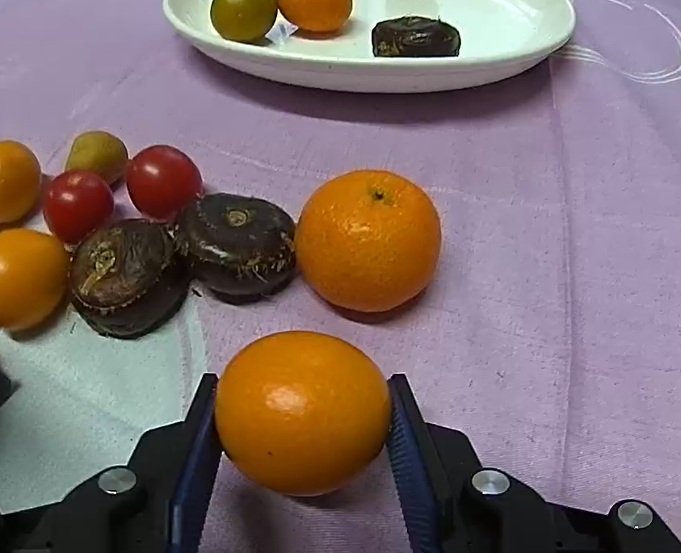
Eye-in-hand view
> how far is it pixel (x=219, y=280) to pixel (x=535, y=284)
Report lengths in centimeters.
11 centimeters
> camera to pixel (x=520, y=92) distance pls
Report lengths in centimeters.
24 centimeters
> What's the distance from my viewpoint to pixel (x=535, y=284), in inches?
7 inches
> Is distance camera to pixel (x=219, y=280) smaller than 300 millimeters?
yes
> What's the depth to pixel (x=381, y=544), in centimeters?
12 centimeters
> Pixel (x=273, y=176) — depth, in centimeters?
20 centimeters
